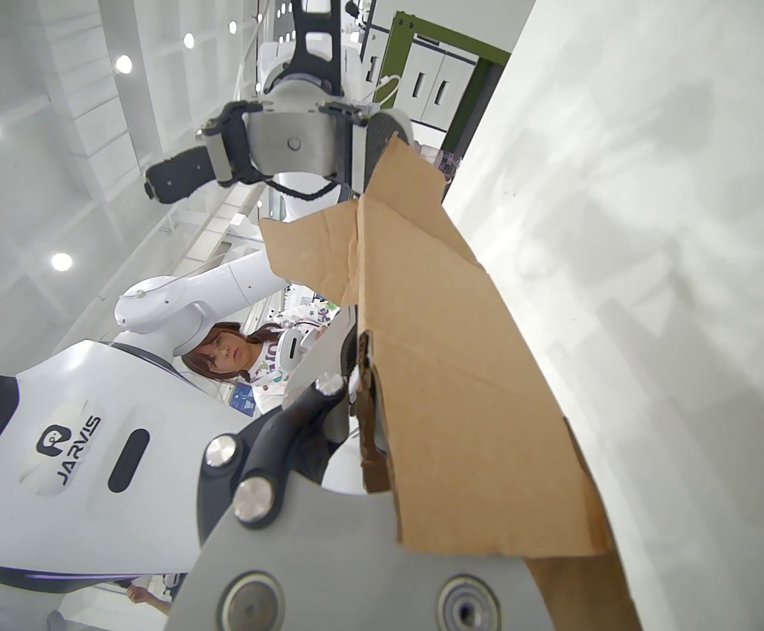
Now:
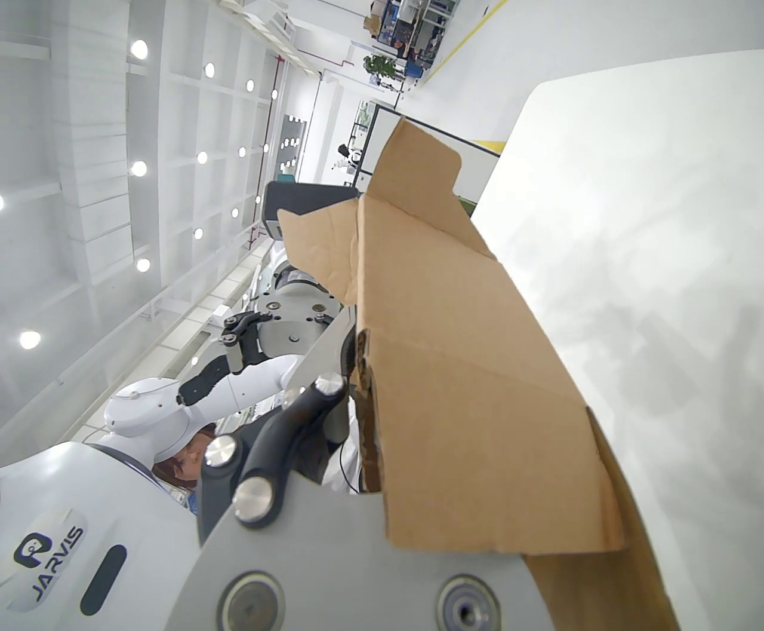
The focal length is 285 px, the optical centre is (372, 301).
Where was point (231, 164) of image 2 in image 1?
[223, 45]
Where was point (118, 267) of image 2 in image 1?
[127, 180]
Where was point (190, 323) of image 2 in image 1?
[210, 234]
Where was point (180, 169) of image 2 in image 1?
[167, 58]
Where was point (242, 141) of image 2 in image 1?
[231, 14]
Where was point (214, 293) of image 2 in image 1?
[228, 201]
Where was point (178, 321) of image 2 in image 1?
[198, 233]
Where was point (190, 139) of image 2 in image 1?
[172, 19]
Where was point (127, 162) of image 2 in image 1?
[110, 59]
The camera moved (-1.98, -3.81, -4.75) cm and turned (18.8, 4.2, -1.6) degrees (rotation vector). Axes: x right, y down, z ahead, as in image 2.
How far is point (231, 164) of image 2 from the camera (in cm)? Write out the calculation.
Same point in image 1: (223, 45)
Lens distortion: too large to triangulate
Depth by eye ≈ 617.5 cm
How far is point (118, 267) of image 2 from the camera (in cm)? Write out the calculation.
Same point in image 1: (127, 180)
Lens distortion: too large to triangulate
Depth by eye ≈ 436.5 cm
